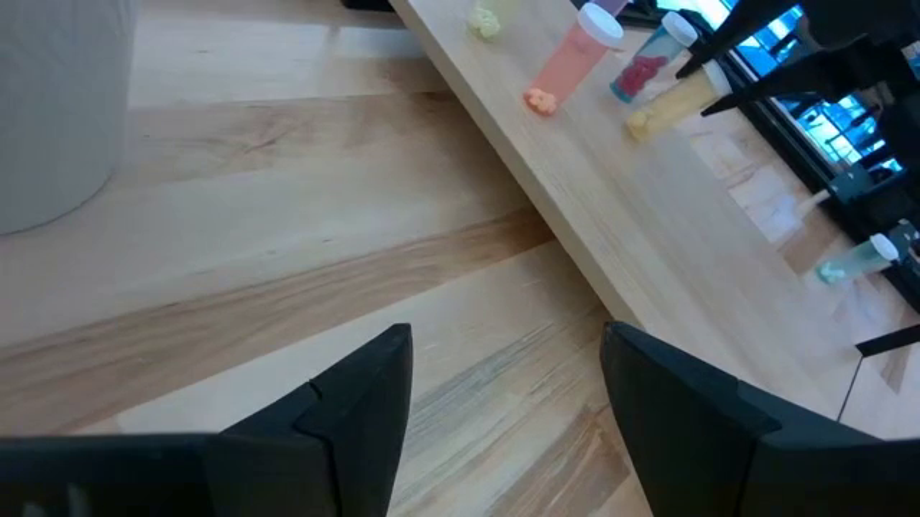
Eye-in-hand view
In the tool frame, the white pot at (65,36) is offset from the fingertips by 12.1 cm to the left, 7.1 cm up and 4.4 cm forward.
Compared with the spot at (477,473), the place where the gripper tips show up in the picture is higher.
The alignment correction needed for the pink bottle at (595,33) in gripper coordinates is 5.9 cm to the right and 8.6 cm up.
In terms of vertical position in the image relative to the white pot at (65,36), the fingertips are further down.
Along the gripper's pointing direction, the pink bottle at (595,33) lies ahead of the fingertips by 17.7 cm.
